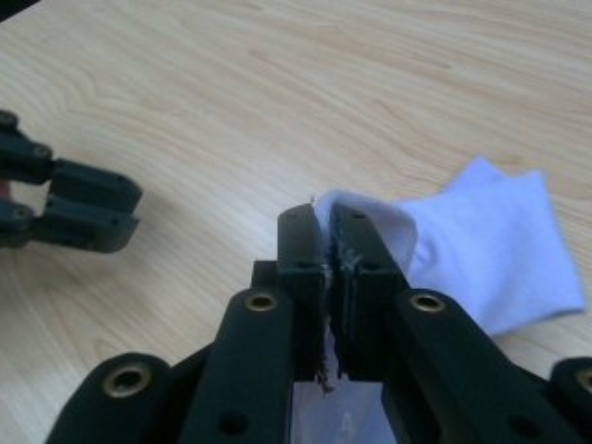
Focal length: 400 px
pixel <476, 341> range from camera (centimetres): 6
pixel <87, 39> range from camera (centimetres): 36
pixel <320, 356> range from camera (centimetres): 8
pixel <263, 215> range from camera (centimetres): 23
pixel <385, 137> range from camera (centimetres): 26
pixel <505, 84> range from camera (centimetres): 28
pixel <147, 243> range from camera (centimetres): 23
pixel <87, 39>–pixel <476, 341> distance (centimetres): 42
